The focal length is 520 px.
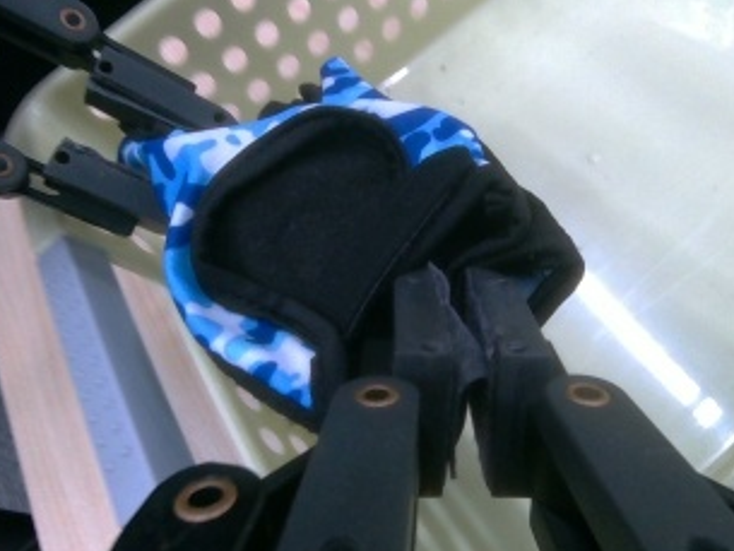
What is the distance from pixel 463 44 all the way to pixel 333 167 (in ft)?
0.51

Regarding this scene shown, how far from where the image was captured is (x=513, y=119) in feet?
0.66

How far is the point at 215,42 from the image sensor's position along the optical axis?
18.5 cm

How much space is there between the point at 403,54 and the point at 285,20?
0.06 m

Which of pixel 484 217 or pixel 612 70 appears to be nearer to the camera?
pixel 484 217

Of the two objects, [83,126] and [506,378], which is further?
[83,126]

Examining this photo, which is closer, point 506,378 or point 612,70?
point 506,378

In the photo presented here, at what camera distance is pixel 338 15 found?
20.1 cm

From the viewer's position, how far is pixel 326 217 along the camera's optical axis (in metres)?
0.10

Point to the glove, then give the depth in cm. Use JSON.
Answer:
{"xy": [302, 227], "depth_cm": 9.9}

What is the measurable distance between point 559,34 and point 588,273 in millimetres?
108

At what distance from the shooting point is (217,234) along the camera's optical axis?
0.11m

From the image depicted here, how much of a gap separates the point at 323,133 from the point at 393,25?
13.8 cm

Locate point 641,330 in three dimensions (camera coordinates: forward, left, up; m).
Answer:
(0.154, -0.084, -0.017)

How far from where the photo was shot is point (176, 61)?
0.18 metres

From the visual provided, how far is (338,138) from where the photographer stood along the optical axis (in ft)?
0.34

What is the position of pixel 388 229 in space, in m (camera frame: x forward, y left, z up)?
(0.096, -0.004, 0.008)

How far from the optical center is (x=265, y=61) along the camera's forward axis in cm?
19.8
